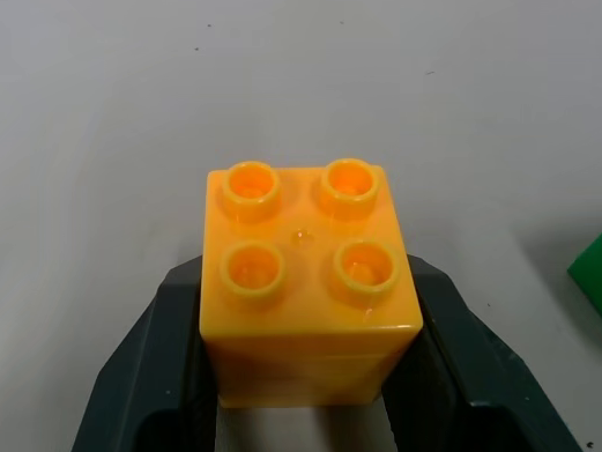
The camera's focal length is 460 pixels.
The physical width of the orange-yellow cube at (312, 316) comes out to 0.03m.
